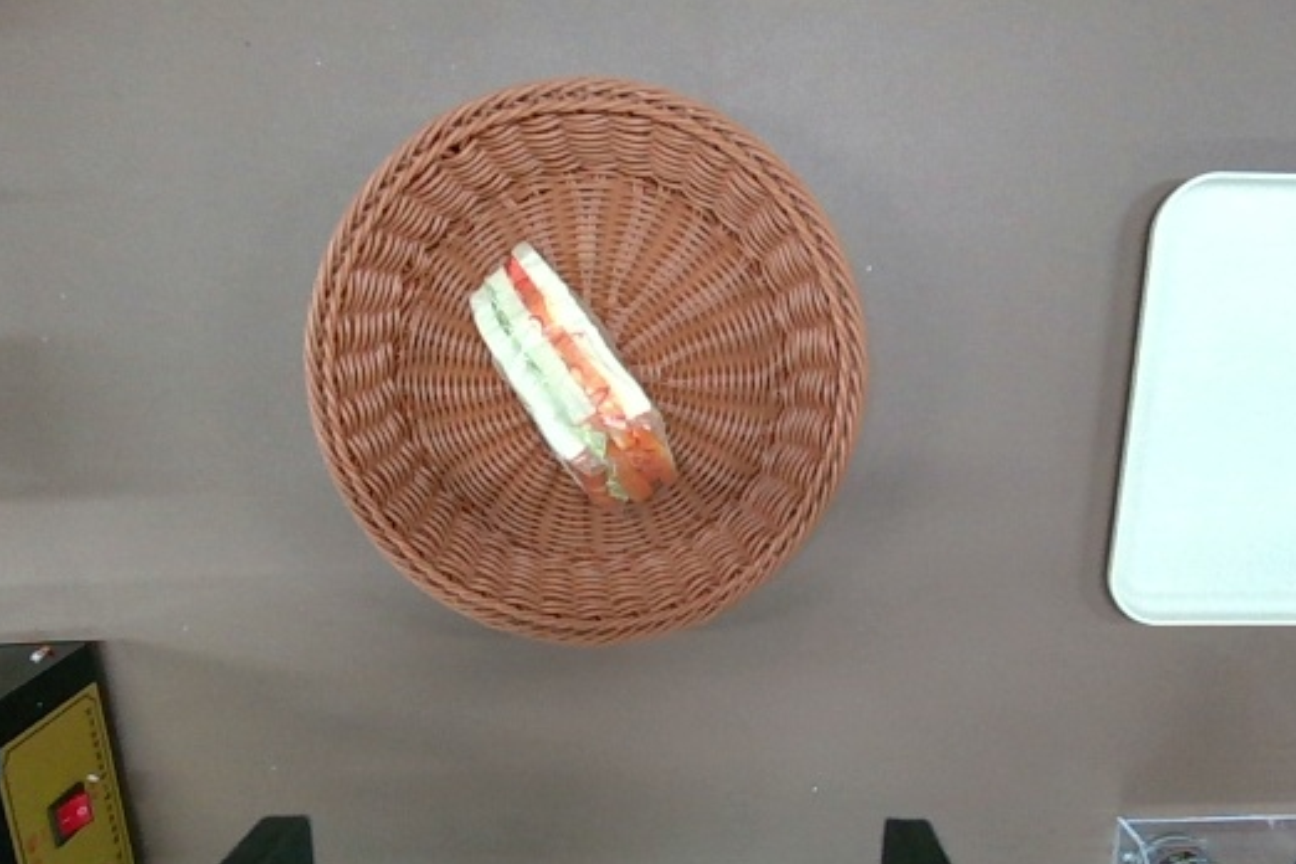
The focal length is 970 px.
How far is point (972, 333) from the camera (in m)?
0.56
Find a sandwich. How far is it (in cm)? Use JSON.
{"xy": [574, 376], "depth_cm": 45.3}
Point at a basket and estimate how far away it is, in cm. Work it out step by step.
Pixel: (386, 500)
Edges: (585, 80), (585, 644)
Size in the image = 644 - 80 = 564 px
True size ≈ 29.2 cm
Depth = focal length × true size / size in the image = 970 × 29.2 / 564 = 50.2 cm
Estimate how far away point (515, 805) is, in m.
0.62
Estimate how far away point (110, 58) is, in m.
0.51
